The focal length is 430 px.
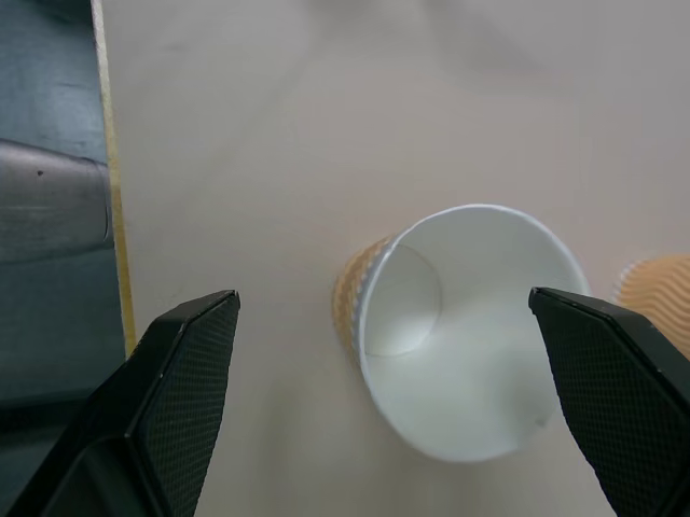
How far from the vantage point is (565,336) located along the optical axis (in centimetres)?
8.8

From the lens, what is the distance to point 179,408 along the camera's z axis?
68mm

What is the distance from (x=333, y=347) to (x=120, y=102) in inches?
5.33

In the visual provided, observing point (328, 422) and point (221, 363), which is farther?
point (328, 422)

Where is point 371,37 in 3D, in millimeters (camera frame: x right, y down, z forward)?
(15, -101, 193)

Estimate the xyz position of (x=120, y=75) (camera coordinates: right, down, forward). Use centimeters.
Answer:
(-8.8, -7.3, 16.9)

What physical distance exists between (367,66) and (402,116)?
0.091 feet

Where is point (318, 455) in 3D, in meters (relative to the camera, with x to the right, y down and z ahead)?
(-0.009, 0.088, 0.189)

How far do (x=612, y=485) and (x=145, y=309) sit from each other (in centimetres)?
16.6

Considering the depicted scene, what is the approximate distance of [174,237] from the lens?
0.178 metres

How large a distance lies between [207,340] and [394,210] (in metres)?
0.131

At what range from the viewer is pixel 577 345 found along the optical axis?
0.273ft

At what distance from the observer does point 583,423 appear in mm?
81

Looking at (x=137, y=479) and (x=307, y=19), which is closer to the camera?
(x=137, y=479)

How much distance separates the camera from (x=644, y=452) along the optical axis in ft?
0.213

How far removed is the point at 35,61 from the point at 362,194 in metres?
0.997

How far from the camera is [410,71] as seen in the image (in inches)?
7.79

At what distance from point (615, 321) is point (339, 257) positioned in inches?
5.00

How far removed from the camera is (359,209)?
0.193 metres

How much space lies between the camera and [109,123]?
0.170 m

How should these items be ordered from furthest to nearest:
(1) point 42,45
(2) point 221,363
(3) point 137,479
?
(1) point 42,45 > (2) point 221,363 > (3) point 137,479

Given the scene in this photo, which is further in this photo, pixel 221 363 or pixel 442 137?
pixel 442 137

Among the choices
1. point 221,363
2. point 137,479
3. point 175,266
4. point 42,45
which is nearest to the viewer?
point 137,479
